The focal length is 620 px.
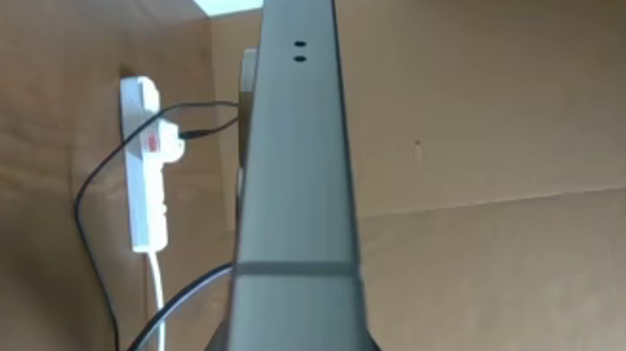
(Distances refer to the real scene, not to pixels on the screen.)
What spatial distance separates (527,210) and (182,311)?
0.606 metres

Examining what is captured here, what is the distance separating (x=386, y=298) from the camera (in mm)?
1111

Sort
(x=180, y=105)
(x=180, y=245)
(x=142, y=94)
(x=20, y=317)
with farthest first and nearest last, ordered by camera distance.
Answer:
(x=180, y=105)
(x=180, y=245)
(x=142, y=94)
(x=20, y=317)

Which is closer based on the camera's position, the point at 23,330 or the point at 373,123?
the point at 23,330

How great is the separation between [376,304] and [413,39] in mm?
482

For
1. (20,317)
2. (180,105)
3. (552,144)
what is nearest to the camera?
(20,317)

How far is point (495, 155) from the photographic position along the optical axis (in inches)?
43.23

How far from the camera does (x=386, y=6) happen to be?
113.6 cm

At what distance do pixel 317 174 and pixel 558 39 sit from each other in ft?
3.670

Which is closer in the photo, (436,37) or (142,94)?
(142,94)

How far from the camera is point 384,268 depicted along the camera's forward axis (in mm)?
1114

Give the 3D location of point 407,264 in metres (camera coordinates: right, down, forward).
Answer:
(0.166, 0.155, 1.110)

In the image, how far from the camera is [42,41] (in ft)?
1.870

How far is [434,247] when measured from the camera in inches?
43.52

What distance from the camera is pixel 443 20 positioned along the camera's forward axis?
1.120 meters

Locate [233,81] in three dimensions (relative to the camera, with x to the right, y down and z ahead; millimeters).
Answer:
(-153, -184, 1191)

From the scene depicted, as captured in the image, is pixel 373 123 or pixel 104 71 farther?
pixel 373 123

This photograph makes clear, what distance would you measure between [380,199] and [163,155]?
0.494 m

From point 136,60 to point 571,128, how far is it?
0.740 meters

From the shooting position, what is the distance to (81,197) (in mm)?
622

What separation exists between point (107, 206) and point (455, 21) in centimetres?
72.4

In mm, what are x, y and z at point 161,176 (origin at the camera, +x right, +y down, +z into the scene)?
(-188, 0, 770)

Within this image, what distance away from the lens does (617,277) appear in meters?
1.062
